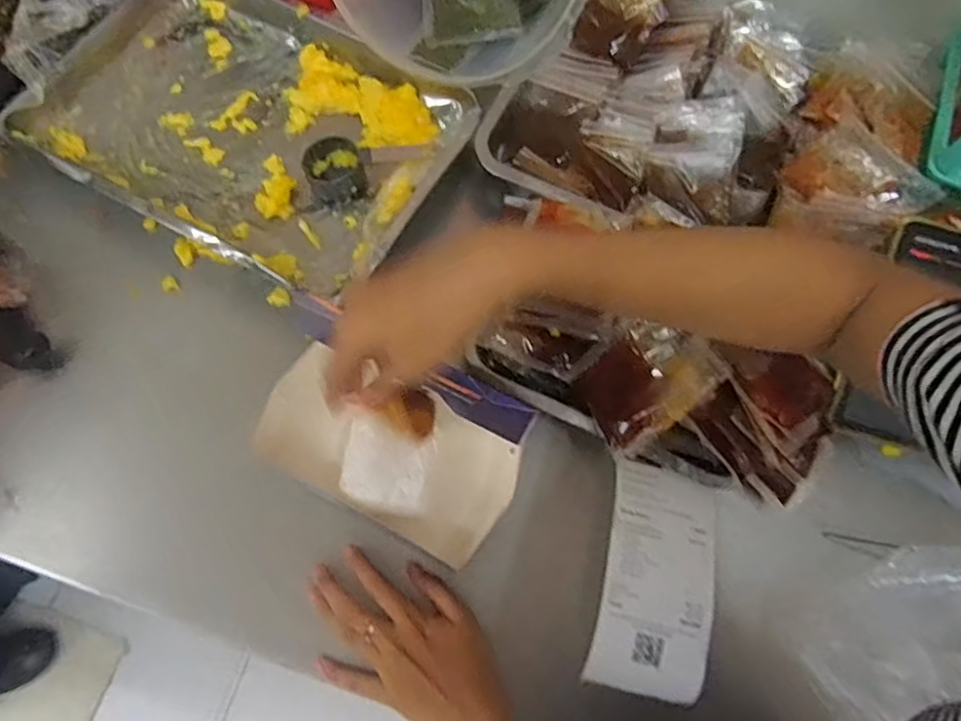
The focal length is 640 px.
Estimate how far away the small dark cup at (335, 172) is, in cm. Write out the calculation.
Endpoints: (335, 135), (335, 208)
Actual size ≈ 6.9 cm
Apparent size = 208 - 135 = 73 px
Depth = focal length * actual size / apparent size = 640 * 6.9 / 73 = 60.5 cm
